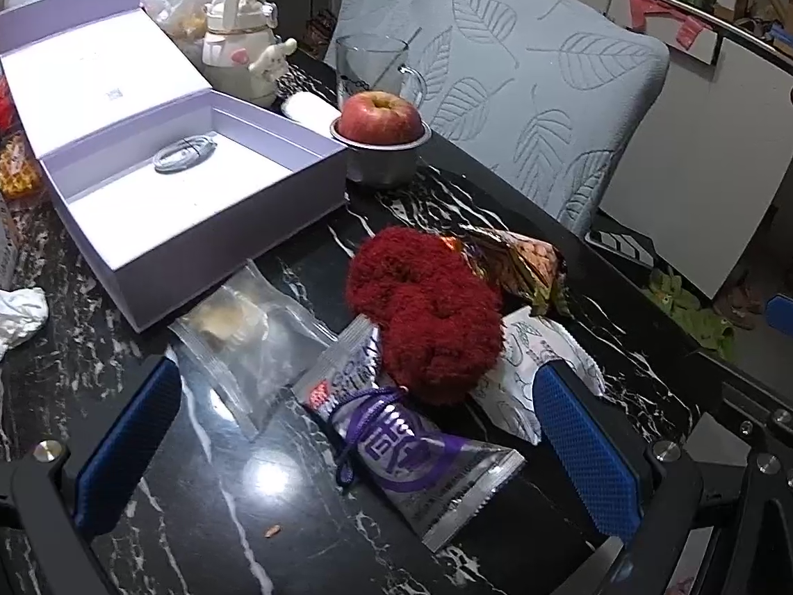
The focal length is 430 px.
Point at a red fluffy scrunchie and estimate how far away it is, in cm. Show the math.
Location: (424, 315)
Endpoints: (380, 349), (475, 271)
Size in pixels = √((475 − 380)² + (349 − 271)²) = 123 px
True size ≈ 6.6 cm
Depth = focal length × true size ÷ size in pixels = 430 × 6.6 ÷ 123 = 23.1 cm
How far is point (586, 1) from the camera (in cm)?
133.2
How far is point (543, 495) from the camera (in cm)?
19.0
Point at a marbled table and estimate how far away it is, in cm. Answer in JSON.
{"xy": [230, 530], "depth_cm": 17.4}
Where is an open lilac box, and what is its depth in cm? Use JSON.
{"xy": [188, 183], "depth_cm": 40.9}
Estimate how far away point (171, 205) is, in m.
0.379
